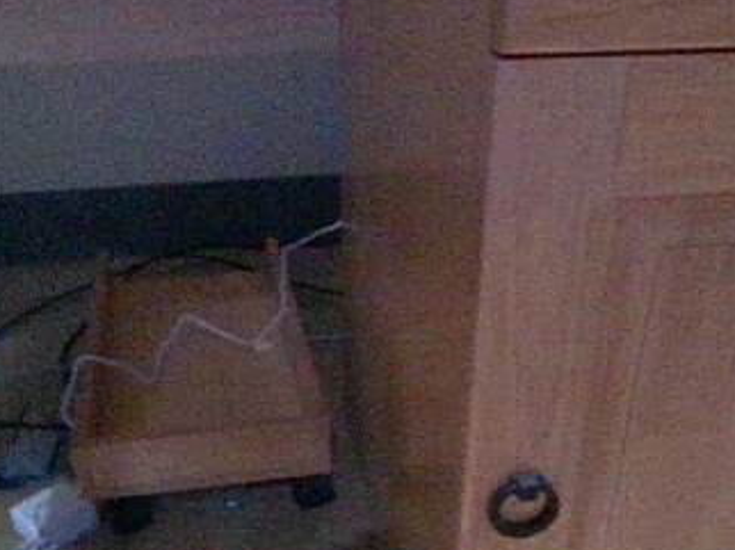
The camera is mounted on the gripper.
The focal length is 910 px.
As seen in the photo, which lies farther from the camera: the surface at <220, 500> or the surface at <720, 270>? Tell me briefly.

It's the surface at <220, 500>.

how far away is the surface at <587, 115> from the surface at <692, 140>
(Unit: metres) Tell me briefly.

roughly 0.052 m

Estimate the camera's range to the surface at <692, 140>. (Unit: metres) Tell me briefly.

0.414 m or so.

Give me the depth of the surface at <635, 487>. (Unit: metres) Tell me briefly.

It's 0.504 m away.

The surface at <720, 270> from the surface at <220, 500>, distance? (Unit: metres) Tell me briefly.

0.678 m or so.

